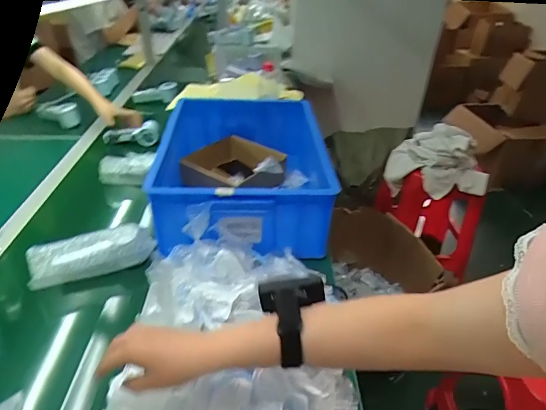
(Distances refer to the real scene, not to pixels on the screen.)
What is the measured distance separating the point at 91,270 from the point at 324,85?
1.437m

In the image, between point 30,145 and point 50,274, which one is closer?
point 50,274

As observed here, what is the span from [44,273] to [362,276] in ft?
4.160

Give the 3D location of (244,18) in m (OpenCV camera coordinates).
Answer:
(-0.161, -1.038, 2.257)

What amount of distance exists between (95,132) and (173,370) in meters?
1.007

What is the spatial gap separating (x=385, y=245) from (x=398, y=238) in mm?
62

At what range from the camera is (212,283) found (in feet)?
2.056

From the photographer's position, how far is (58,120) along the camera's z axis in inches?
49.37

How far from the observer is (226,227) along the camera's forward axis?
0.770m

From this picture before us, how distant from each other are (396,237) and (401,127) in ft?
3.007

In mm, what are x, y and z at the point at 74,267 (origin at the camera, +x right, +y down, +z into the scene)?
(-343, 108, 701)

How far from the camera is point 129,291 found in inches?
31.43

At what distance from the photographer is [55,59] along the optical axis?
4.092 feet

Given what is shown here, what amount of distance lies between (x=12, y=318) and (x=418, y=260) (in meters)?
1.360

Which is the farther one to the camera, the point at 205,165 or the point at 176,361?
the point at 205,165

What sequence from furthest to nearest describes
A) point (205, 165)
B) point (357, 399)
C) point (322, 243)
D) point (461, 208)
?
1. point (461, 208)
2. point (205, 165)
3. point (322, 243)
4. point (357, 399)

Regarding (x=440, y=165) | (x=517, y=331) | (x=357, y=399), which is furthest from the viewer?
(x=440, y=165)

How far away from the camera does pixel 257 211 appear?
72.1cm

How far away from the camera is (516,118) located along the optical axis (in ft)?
7.813

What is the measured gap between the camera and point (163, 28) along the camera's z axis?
2.401 meters

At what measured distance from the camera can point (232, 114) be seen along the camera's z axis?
3.577ft

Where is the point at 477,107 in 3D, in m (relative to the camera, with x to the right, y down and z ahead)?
(1.210, -0.575, 2.400)

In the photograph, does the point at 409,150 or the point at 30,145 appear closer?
the point at 30,145
